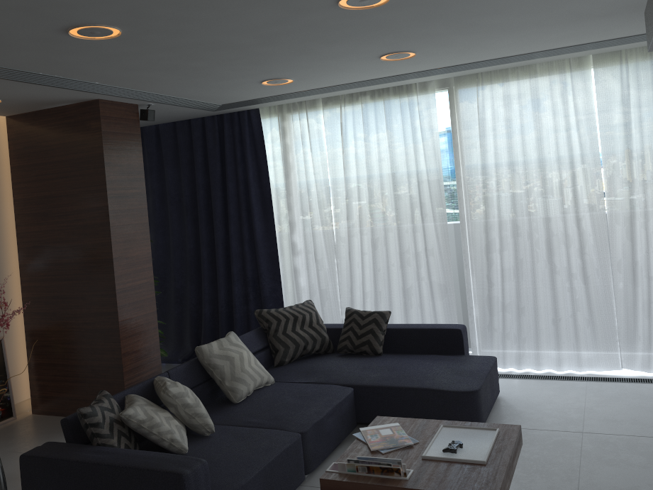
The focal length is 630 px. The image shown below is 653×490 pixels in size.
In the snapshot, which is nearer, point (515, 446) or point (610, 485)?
point (515, 446)

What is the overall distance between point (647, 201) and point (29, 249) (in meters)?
5.05

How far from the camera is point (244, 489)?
122 inches

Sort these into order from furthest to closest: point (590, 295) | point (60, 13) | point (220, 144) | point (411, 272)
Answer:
point (220, 144) > point (411, 272) > point (590, 295) > point (60, 13)

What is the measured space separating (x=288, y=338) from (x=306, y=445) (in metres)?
1.45

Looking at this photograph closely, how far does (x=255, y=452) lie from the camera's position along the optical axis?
135 inches

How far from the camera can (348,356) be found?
5.14 m

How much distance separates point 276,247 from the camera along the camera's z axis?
20.5ft

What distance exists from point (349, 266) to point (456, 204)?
117cm

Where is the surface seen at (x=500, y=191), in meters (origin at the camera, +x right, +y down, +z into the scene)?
(1.48, -0.45, 5.30)

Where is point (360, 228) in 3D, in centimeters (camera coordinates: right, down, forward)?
(32, -16, 590)

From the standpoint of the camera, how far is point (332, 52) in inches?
156

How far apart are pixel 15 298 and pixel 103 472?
3088 mm

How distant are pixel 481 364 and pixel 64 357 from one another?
3350 millimetres

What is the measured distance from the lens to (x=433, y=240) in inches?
223

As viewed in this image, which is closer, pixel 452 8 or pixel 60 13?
pixel 60 13

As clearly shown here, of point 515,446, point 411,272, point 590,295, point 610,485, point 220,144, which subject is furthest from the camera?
point 220,144

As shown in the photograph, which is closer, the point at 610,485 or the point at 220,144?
the point at 610,485

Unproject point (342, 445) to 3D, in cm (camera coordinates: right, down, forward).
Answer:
(10, 130, 420)

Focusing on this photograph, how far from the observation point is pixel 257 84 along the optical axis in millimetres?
4860

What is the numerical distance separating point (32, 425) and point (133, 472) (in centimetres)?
278

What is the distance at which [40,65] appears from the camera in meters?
3.65

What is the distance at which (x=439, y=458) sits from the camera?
3.04m
